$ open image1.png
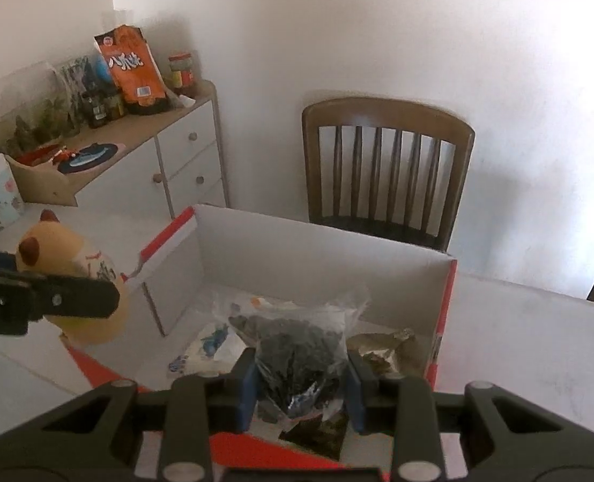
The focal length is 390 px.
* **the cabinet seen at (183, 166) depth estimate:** 103.0 cm
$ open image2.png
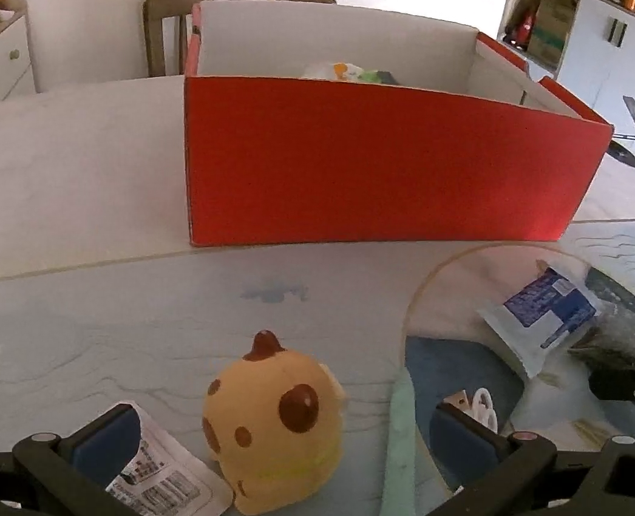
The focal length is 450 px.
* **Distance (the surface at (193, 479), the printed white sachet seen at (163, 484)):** 1.3 cm
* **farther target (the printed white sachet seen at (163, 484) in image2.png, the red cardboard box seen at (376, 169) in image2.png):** the red cardboard box
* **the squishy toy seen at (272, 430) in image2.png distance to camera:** 11.5 cm
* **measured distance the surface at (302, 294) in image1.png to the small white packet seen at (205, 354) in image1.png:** 13.5 cm
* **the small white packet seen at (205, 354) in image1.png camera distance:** 33.4 cm
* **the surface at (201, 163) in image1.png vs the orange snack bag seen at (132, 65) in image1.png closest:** the orange snack bag seen at (132, 65) in image1.png
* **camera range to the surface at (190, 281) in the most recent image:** 24.7 cm
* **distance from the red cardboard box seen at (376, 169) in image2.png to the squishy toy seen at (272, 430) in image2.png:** 17.0 cm
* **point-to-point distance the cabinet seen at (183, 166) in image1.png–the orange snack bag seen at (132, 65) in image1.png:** 31.3 cm
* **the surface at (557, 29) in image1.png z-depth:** 72.2 cm
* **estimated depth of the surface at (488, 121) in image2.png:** 23.6 cm
